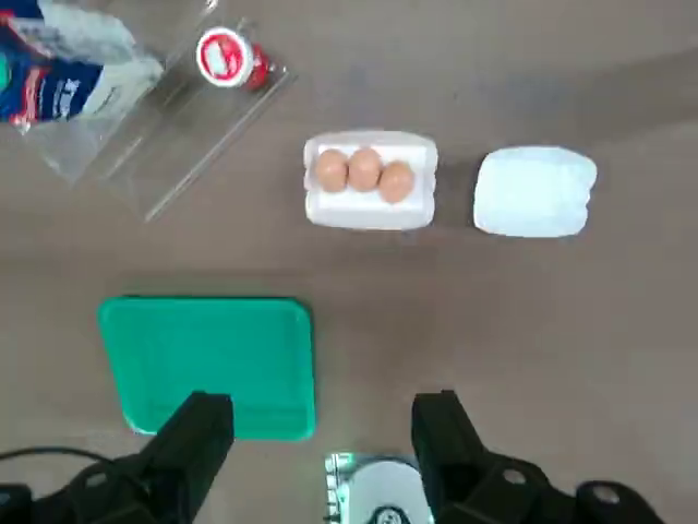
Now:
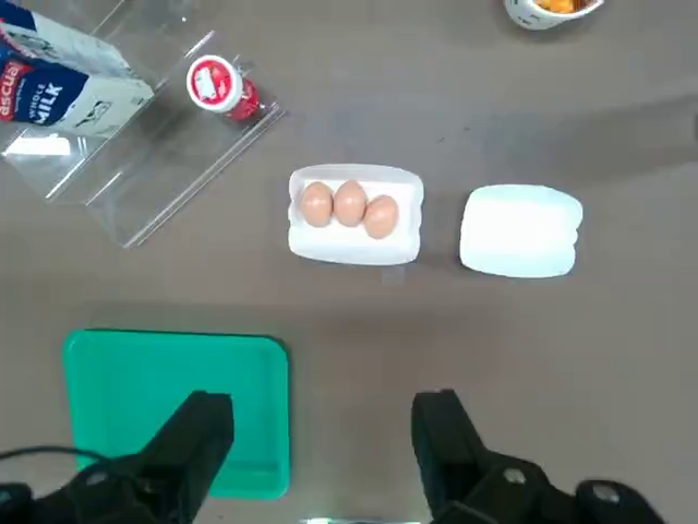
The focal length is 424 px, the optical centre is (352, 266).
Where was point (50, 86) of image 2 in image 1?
[68, 82]
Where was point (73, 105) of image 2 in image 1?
[91, 96]
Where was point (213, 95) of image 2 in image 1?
[224, 71]
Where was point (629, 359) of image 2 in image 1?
[634, 310]
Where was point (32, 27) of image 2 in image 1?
[39, 16]
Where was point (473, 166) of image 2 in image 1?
[488, 127]
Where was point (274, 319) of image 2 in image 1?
[294, 282]
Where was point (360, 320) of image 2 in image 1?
[377, 280]
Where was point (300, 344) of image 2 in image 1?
[320, 304]
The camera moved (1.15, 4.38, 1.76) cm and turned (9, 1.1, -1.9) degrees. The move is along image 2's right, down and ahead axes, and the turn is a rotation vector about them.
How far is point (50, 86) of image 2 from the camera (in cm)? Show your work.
Match in image 1: (68, 82)
Lens distortion: small
Without the rotation = (68, 82) rotated by (-9, -1.1, 1.9) degrees = (77, 146)
Parallax in y = 146 − 86 = 60 px
Pixels from centre = 146 − 266 = -120 px
Depth = (focal length × move down − pixels from centre × move ahead) ÷ parallax = (424 × 4.38 − (-120) × 1.76) ÷ 60 = (1857.12 − (-211.2)) ÷ 60 = 2068.32 ÷ 60 = 34.5 cm
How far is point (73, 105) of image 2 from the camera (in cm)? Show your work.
Match in image 1: (91, 96)
Lens distortion: small
Without the rotation = (91, 96) rotated by (-9, -1.1, 1.9) degrees = (98, 160)
Parallax in y = 160 − 105 = 55 px
Pixels from centre = 160 − 266 = -106 px
Depth = (focal length × move down − pixels from centre × move ahead) ÷ parallax = (424 × 4.38 − (-106) × 1.76) ÷ 55 = (1857.12 − (-186.56)) ÷ 55 = 2043.68 ÷ 55 = 37.2 cm
